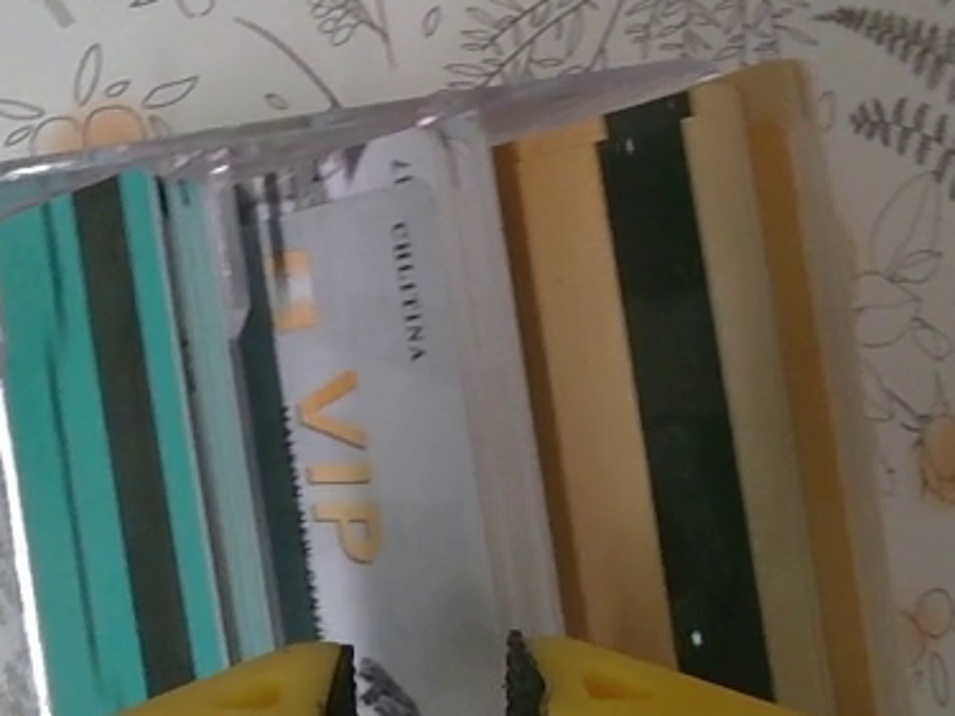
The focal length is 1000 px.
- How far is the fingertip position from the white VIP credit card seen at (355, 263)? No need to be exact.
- Approximately 59 mm.
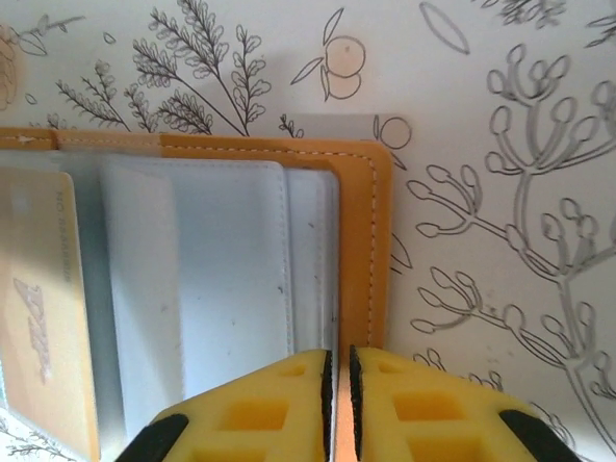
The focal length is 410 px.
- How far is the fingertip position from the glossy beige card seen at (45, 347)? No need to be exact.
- Approximately 94 mm.
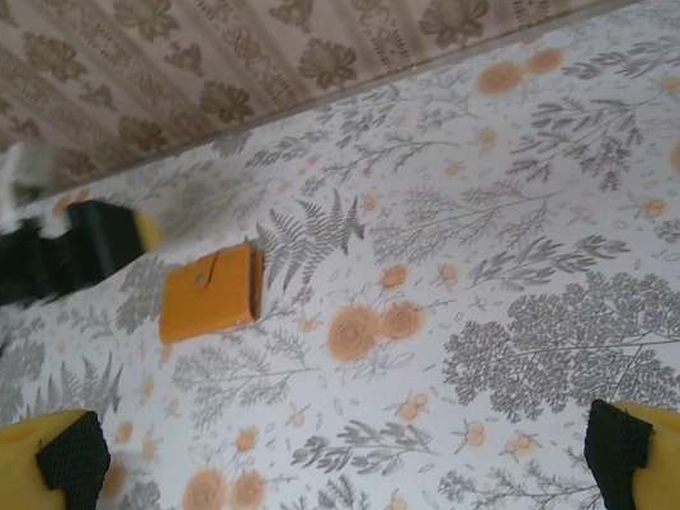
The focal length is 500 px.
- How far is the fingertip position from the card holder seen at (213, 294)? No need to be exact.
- Approximately 385 mm.
